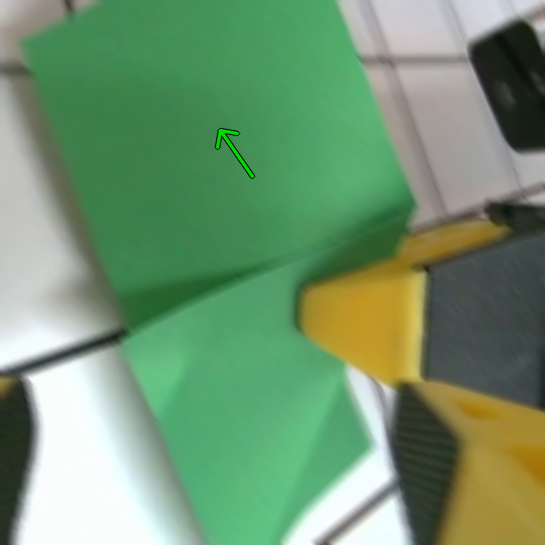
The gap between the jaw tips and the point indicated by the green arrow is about 10.0 cm.
